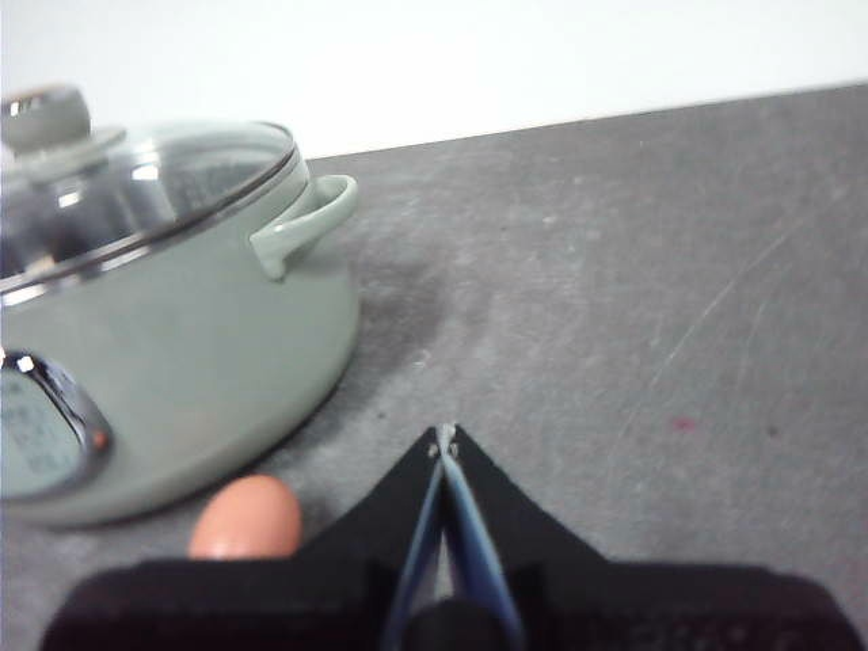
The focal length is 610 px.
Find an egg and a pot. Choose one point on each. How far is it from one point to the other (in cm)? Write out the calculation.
Egg: at (251, 521), depth ~ 25.3 cm
Pot: at (182, 305), depth ~ 26.6 cm
Offset in the image plane ~ 9.6 cm
Depth offset = 26.6 - 25.3 = 1.3 cm
Distance = sqrt(offset in the image plane**2 + depth offset**2) = sqrt(9.6**2 + 1.3**2) = 9.7 cm
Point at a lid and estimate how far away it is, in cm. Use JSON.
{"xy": [91, 176], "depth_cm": 32.0}
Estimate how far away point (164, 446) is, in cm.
28.1
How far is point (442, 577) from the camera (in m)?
0.25
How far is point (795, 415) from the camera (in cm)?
28.3
